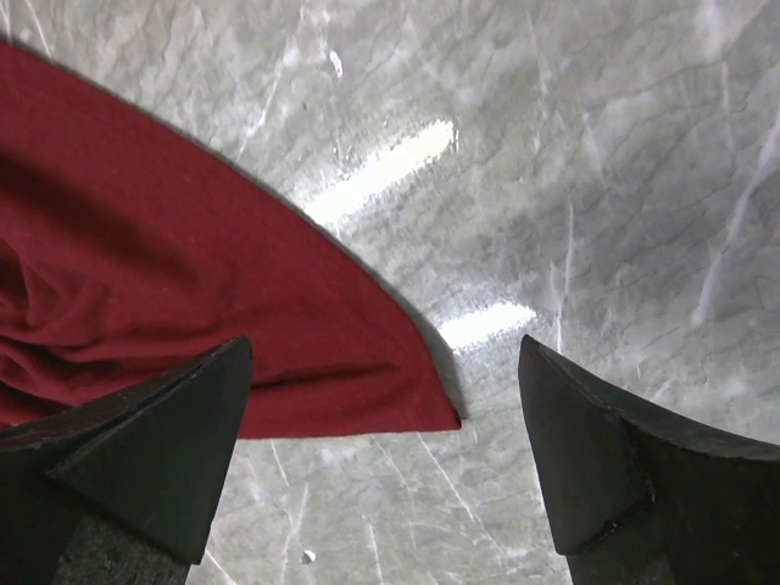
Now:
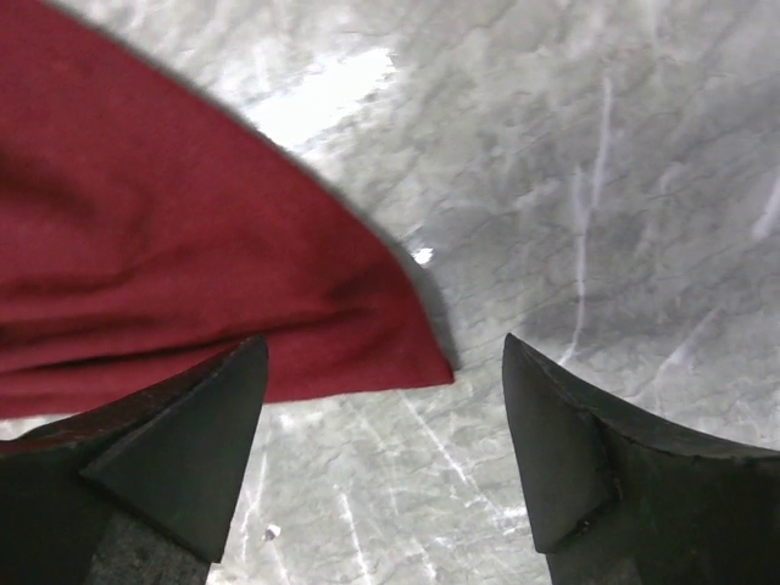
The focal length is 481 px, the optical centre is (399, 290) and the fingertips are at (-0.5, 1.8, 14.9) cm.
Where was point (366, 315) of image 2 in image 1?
[391, 368]
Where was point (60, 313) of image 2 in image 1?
[161, 353]
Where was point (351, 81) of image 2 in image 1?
[385, 194]
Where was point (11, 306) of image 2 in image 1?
[126, 345]
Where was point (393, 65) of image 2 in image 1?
[416, 185]
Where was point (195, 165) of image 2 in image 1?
[272, 248]
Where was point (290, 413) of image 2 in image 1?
[329, 448]
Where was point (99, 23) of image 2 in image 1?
[216, 150]
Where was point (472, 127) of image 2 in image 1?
[473, 231]
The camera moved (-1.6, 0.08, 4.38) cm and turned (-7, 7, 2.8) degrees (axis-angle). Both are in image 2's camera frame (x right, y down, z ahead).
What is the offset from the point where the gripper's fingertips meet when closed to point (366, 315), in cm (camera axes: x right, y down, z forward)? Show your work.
In image 1: (391, 368)
Lens distortion: small
Corrected for the turn = (391, 368) rotated by (7, -7, -2.8) degrees = (335, 311)
Shift in x = 335 - 366 = -31 px
Pixels from centre = 335 - 399 = -64 px
Depth = (focal length · move right - pixels from centre · move ahead) / shift = (481 · (-1.6) - (-64) · 4.38) / (-31) = (-769.6 - (-280.32)) / (-31) = -489.28 / (-31) = 15.8 cm
Right of the camera = (x - centre x) · depth / focal length = (366 - 399) · 15.8 / 481 = -1.1 cm
Down from the camera = (y - centre y) · depth / focal length = (315 - 290) · 15.8 / 481 = 0.8 cm
Offset = (right, down, depth) - fingertips = (-1.1, 0.8, 15.8) - (-0.5, 1.8, 14.9) = (-0.6, -1.0, 0.9) cm
If I closed now, would that point be between the fingertips? maybe
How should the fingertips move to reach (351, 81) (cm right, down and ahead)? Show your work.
In image 1: (385, 194)
Lens distortion: small
Corrected for the turn = (385, 194) rotated by (7, -7, -2.8) degrees = (318, 132)
Shift in y = 132 - 81 = 51 px
Pixels from centre = 132 - 290 = -158 px
Depth = (focal length · move down - pixels from centre · move ahead) / shift = (481 · 0.08 - (-158) · 4.38) / 51 = (38.48 - (-692.04)) / 51 = 730.52 / 51 = 14.3 cm
Right of the camera = (x - centre x) · depth / focal length = (351 - 399) · 14.3 / 481 = -1.4 cm
Down from the camera = (y - centre y) · depth / focal length = (81 - 290) · 14.3 / 481 = -6.2 cm
Offset = (right, down, depth) - fingertips = (-1.4, -6.2, 14.3) - (-0.5, 1.8, 14.9) = (-0.9, -8.0, -0.6) cm
If I closed now, would that point be between the fingertips? no
